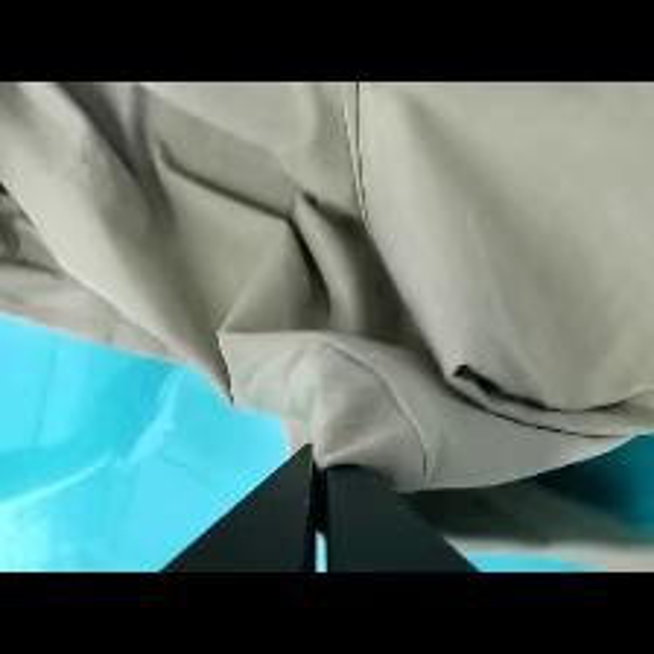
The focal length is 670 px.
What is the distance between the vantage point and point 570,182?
0.15 meters

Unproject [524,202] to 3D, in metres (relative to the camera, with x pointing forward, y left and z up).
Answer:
(0.156, -0.056, 0.037)

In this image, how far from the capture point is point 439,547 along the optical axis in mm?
112

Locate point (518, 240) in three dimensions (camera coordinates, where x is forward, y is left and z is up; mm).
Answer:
(159, -56, 29)

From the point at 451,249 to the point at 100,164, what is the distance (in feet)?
0.38

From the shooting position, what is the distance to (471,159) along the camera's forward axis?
15.8 centimetres

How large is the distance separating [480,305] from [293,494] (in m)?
0.07

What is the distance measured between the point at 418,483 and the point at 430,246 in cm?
5.8

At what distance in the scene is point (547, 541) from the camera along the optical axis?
17.4 cm

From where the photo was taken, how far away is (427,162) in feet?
0.53

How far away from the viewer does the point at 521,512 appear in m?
0.17

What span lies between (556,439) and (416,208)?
0.07m

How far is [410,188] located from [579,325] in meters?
0.05

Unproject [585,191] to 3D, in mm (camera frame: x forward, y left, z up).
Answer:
(152, -68, 39)

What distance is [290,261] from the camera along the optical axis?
7.65 inches

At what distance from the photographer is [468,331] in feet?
0.54

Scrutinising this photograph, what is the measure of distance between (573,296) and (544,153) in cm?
3.4

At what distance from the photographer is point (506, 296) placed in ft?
0.53
